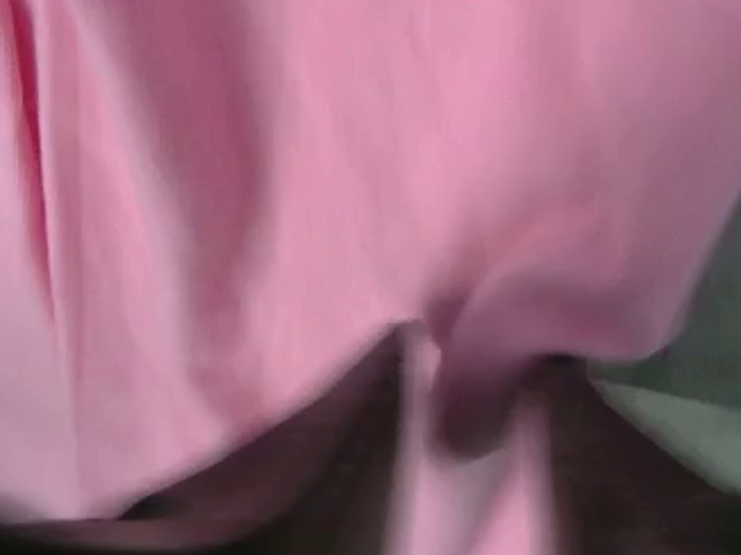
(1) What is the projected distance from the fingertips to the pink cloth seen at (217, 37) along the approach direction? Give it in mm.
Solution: 36
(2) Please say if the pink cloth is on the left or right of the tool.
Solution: left
